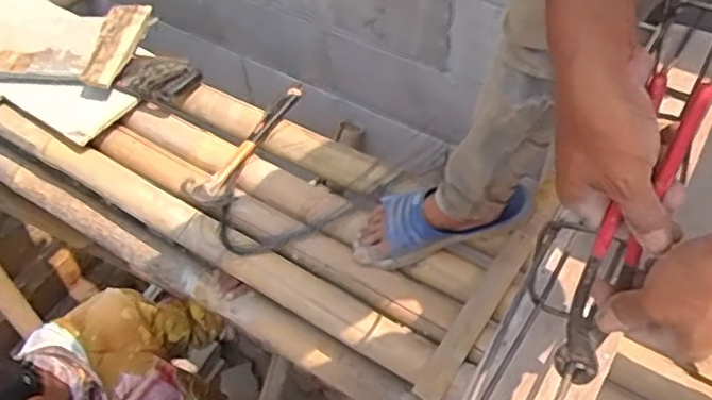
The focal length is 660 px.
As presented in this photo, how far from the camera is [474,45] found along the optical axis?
1239 millimetres

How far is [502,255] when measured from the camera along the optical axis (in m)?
1.06

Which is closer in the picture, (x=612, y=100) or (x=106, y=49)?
(x=612, y=100)

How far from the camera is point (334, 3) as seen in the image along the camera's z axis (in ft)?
4.50

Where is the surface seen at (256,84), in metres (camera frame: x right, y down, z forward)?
(-0.272, -0.315, 1.818)

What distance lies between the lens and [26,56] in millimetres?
1421

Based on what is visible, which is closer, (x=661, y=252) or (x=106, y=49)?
(x=661, y=252)

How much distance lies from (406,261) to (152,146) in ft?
1.91

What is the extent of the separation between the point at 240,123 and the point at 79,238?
118.1 cm

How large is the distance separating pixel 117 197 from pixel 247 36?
0.68m

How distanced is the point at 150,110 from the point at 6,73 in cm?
32.8

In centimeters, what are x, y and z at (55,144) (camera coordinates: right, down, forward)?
(-60.5, -11.2, 133.9)

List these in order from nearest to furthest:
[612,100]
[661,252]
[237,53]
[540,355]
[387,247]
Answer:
[612,100], [661,252], [540,355], [387,247], [237,53]

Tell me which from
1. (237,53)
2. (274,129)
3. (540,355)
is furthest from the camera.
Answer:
(237,53)

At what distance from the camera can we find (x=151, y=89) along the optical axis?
1.34 metres

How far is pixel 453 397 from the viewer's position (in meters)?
0.97

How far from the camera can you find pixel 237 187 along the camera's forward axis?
1230mm

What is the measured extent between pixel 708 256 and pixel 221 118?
1.10 m

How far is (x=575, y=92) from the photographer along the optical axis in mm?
381

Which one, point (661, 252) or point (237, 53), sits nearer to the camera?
point (661, 252)

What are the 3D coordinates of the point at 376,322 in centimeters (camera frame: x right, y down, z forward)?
(3.3, 19.4, 105.0)

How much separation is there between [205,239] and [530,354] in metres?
0.66

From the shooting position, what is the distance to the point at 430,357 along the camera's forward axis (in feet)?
3.28
